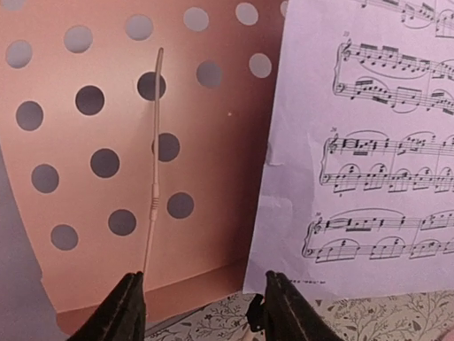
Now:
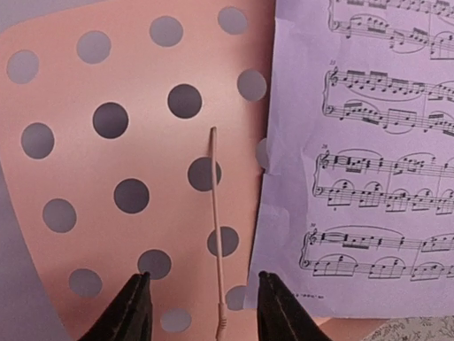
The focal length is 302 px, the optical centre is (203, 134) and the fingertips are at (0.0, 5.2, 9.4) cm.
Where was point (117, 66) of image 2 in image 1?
[104, 11]
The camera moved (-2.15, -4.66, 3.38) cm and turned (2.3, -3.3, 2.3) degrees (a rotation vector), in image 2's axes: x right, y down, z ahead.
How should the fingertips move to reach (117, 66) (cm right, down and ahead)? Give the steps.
In image 1: (104, 11)
Lens distortion: too large to triangulate
Depth by eye ~ 16.1 cm
Right of the camera ~ -4.8 cm
Down from the camera ~ -3.8 cm
Offset = (right, down, depth) - fingertips = (-4.8, -3.8, 16.1) - (0.0, 5.2, 9.4) = (-4.8, -9.0, 6.7) cm
Would the fingertips close on that exact spot? no
